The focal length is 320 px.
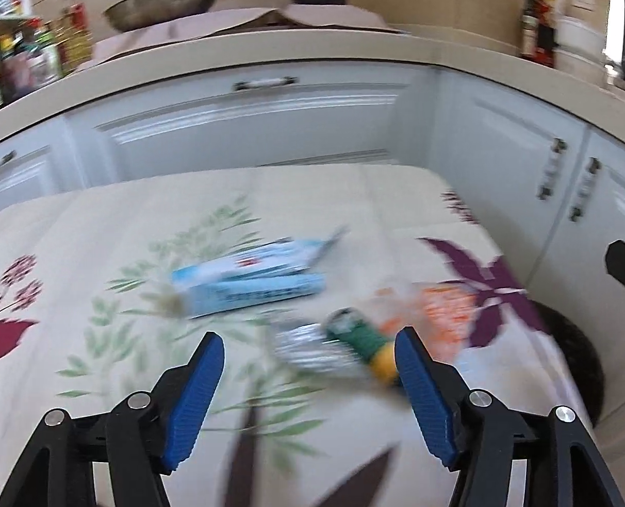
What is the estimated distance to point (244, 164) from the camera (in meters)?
0.619

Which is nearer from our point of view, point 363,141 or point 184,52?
point 184,52

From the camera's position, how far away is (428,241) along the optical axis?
26.9 cm

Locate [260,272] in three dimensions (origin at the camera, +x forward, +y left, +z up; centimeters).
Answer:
(20.9, 3.5, -1.3)

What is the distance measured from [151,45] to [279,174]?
0.458 m

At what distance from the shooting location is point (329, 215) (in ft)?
0.991

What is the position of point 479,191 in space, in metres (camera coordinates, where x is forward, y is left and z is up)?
(0.627, -0.372, 0.138)

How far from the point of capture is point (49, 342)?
17.7 centimetres

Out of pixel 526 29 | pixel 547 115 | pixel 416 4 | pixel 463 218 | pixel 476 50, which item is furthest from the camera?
pixel 416 4

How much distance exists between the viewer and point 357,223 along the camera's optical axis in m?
0.291

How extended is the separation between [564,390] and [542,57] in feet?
3.131

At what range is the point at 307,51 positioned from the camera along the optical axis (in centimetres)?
50.2

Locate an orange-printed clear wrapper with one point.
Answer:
(439, 314)

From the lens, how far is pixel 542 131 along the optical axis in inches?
16.59

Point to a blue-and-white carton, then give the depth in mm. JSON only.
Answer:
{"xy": [248, 280], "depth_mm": 205}

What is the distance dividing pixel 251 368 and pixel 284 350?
23 millimetres

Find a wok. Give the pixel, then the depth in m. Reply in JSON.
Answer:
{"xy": [160, 4], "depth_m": 0.484}

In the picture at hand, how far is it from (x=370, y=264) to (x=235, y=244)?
0.116m

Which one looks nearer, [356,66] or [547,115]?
[547,115]

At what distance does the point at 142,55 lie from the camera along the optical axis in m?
0.403

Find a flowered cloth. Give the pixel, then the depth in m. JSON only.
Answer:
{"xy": [47, 247], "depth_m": 0.275}

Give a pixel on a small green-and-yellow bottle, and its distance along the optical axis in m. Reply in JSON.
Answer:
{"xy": [364, 342], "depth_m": 0.166}

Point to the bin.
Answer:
(578, 355)
